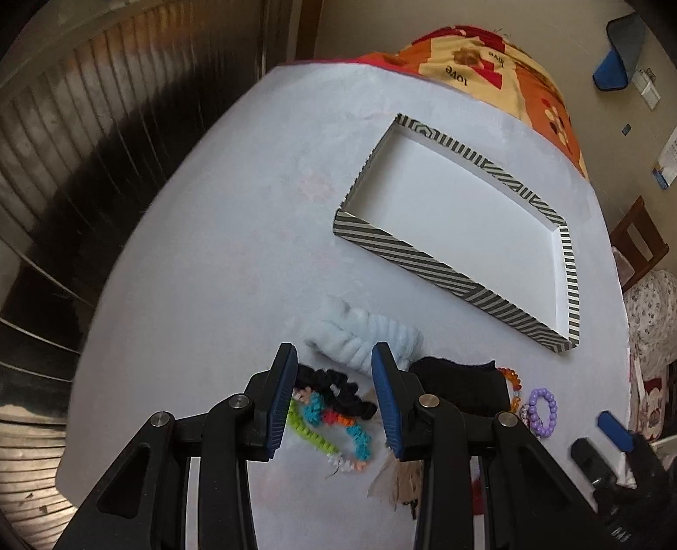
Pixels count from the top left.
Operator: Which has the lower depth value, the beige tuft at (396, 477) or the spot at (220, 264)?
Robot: The beige tuft at (396, 477)
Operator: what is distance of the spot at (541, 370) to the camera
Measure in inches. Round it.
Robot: 9 inches
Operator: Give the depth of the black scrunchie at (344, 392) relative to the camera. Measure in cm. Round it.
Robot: 17 centimetres
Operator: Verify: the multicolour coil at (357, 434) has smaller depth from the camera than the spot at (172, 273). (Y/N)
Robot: Y
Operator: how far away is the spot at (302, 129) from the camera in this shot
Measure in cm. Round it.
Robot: 32 centimetres
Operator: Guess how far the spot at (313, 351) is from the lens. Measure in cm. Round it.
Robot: 21 centimetres
